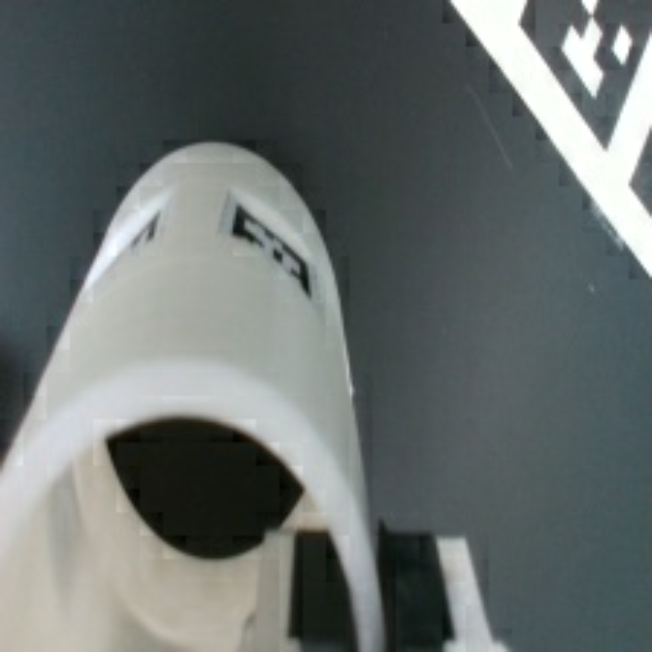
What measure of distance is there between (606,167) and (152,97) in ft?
0.577

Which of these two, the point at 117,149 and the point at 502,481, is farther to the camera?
the point at 502,481

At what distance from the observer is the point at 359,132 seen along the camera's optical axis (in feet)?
0.565

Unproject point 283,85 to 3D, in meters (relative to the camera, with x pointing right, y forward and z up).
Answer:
(-0.017, 0.165, 0.047)

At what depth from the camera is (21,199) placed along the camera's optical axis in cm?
15.6

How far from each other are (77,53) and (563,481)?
0.705ft

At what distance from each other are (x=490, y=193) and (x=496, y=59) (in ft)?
0.094

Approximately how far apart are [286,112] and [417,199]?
5.4 cm

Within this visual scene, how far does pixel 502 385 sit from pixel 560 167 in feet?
0.180

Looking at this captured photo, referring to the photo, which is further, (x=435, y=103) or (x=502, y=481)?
(x=502, y=481)

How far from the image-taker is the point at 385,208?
17.8cm

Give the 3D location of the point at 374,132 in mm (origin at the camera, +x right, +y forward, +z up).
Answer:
(16, 173, 40)

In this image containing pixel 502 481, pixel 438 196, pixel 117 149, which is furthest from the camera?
pixel 502 481

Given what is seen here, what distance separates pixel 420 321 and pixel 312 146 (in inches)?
2.31

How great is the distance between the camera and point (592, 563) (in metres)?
0.215

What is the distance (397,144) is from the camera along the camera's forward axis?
0.175 m

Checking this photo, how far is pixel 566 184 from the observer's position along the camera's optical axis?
7.41 inches

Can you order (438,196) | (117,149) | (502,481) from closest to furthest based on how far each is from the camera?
(117,149) < (438,196) < (502,481)

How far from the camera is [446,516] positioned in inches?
7.81

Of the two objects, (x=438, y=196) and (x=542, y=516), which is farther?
(x=542, y=516)

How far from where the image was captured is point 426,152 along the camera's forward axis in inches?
6.99

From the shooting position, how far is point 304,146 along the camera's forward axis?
17.0 centimetres

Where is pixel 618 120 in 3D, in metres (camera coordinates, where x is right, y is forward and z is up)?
(0.116, 0.185, 0.045)
